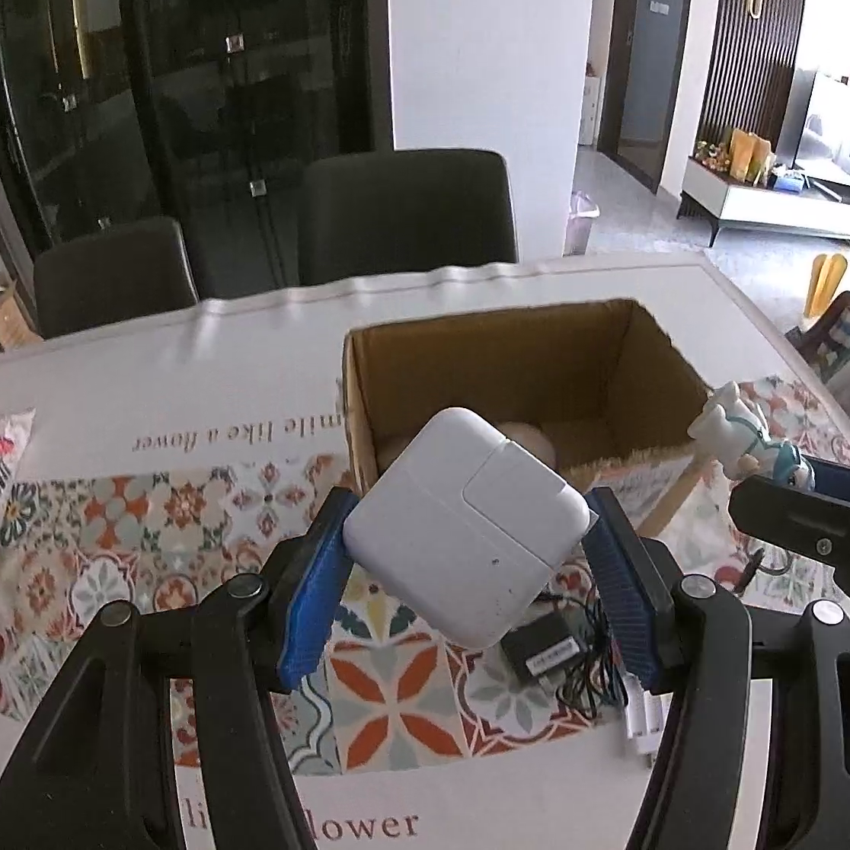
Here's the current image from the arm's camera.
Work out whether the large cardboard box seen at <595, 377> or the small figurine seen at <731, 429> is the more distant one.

I think the large cardboard box.

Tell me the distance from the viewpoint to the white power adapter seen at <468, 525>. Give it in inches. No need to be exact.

That's 4 inches.

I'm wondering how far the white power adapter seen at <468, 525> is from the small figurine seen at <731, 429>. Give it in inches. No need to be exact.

The distance is about 4 inches.

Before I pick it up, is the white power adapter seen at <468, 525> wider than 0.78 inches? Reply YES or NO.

YES.

